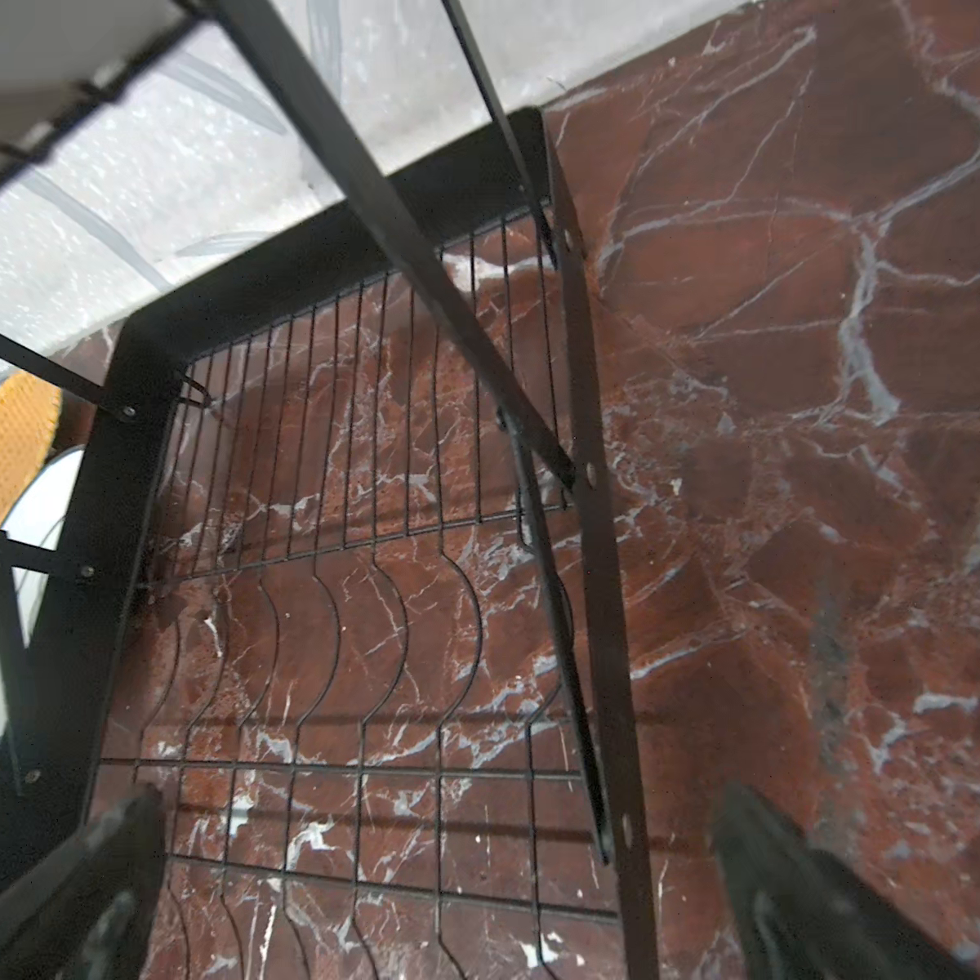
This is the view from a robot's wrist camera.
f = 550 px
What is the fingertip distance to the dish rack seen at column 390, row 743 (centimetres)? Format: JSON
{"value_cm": 16.1}
